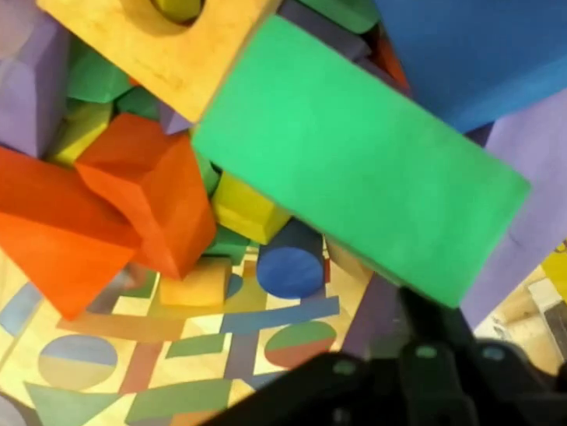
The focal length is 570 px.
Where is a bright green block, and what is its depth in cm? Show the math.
Location: (313, 131)
Endpoints: (228, 76), (491, 249)
Size in the image = √((491 − 228)² + (249 − 76)²) = 315 px
True size ≈ 8.0 cm
Distance from the camera = focal length × true size / size in the image = 570 × 8.0 / 315 = 14.5 cm
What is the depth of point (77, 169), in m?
0.239
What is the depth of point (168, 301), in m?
0.322
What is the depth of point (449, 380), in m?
0.114
